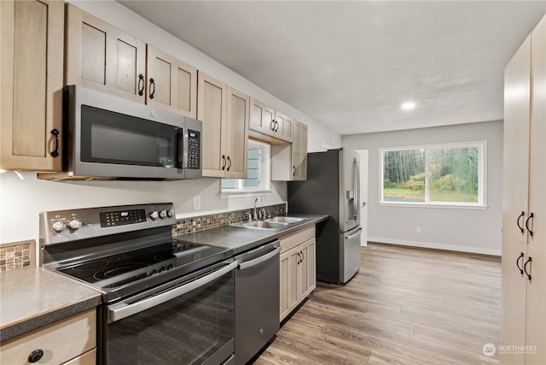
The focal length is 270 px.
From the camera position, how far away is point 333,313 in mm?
2771

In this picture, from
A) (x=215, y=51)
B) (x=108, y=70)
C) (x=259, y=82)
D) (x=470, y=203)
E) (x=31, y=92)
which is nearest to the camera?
(x=31, y=92)

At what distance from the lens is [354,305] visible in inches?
116

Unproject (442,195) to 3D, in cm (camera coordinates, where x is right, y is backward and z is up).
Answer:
(334, -535, -25)

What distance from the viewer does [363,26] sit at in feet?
6.61

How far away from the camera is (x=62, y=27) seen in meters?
1.22

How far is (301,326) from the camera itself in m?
2.52

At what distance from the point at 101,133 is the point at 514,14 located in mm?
2683

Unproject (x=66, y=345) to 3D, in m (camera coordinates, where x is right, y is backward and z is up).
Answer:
(-0.72, -0.95, -0.57)

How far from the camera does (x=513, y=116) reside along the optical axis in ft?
5.22

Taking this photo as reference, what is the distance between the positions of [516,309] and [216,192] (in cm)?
225

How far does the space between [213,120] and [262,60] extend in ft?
3.05

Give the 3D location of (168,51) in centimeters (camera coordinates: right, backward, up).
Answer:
(-82, -214, 103)

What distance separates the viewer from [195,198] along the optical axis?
2303 millimetres

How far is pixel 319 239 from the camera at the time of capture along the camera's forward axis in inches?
143

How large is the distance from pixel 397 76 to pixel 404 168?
3235mm

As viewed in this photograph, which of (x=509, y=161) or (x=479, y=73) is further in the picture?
(x=479, y=73)

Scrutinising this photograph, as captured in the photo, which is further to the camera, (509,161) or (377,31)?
(377,31)

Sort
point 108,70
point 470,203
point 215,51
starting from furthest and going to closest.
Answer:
1. point 470,203
2. point 215,51
3. point 108,70

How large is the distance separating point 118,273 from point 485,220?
5.89 metres

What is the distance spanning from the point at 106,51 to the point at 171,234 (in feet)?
4.01

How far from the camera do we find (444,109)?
164 inches

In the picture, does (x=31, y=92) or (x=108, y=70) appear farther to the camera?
(x=108, y=70)
